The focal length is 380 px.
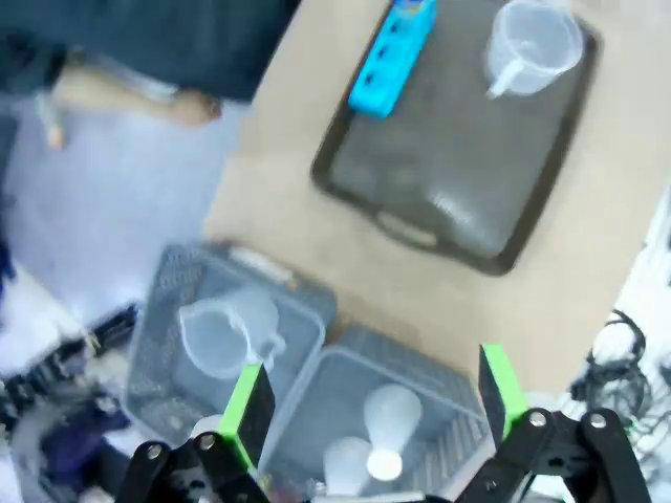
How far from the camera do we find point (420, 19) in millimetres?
391

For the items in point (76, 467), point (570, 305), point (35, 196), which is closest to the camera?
point (570, 305)

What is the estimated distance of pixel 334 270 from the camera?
1.710ft

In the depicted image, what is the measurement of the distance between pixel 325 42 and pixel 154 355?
1.701 feet

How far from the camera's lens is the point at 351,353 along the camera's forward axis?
399mm

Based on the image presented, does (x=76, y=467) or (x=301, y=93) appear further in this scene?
(x=76, y=467)

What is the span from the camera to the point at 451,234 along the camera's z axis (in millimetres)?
478

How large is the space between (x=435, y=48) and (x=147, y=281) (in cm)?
167.5

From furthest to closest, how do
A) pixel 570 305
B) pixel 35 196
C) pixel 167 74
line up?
pixel 35 196
pixel 167 74
pixel 570 305

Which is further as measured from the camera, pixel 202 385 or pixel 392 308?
pixel 202 385

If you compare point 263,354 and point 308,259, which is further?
point 308,259

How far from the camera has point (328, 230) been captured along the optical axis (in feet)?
1.688

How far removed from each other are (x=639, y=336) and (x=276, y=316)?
664 millimetres

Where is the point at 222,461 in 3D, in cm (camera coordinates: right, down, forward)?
(-3.2, 5.8, 9.4)

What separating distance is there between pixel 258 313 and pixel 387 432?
223 millimetres

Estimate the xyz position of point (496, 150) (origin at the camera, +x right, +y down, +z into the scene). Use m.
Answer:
(0.205, -0.138, 0.449)

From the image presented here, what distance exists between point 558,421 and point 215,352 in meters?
0.458

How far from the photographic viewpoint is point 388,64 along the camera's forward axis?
16.07 inches

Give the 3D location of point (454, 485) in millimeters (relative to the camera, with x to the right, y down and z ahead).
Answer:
(195, 380, 534)

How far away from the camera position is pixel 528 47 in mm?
416

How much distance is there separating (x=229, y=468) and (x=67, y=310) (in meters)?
2.369

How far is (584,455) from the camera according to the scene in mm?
80

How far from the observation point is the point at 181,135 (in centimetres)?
153.2
